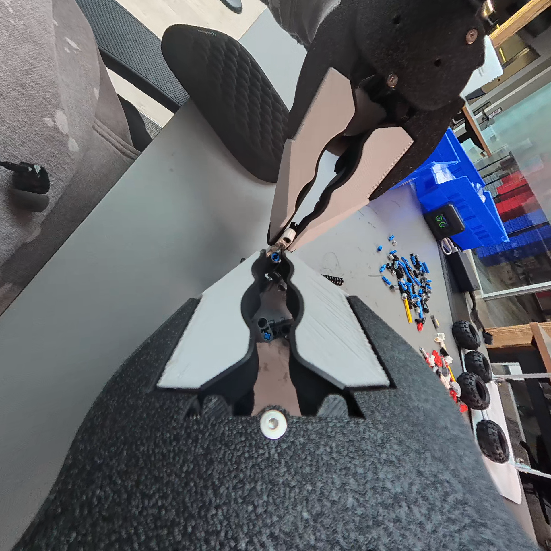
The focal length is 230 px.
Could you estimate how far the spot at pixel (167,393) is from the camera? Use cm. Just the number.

6.2

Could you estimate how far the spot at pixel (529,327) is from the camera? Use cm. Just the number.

195.8

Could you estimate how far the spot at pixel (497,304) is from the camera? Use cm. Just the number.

364.0

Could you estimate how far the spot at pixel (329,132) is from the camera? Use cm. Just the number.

13.6

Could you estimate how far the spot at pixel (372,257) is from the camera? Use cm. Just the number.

35.8

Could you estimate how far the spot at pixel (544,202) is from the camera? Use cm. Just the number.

349.0

